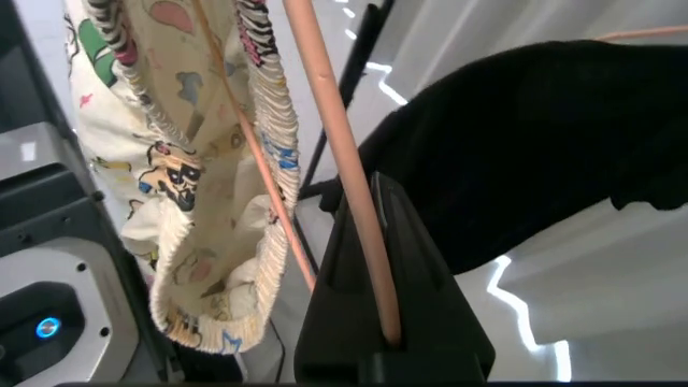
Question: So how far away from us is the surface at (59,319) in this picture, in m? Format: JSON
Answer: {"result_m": 0.30}

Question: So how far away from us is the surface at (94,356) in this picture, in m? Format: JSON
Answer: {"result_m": 0.27}

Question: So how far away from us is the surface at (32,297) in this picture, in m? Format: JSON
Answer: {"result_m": 0.29}

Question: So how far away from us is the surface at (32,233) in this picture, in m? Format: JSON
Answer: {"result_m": 0.32}

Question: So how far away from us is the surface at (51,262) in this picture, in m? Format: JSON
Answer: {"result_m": 0.30}

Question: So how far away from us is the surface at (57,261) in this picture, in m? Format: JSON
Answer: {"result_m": 0.30}

